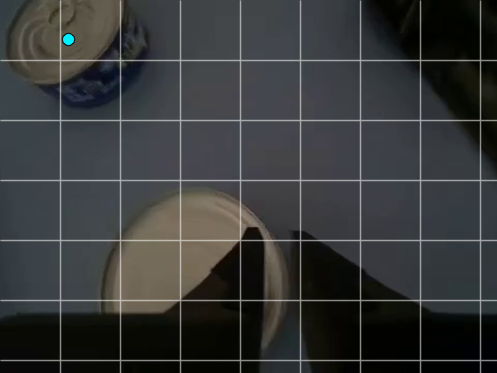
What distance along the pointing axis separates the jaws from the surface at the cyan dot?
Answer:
13.1 cm
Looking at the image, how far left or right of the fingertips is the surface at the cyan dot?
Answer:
Left 12.5 cm
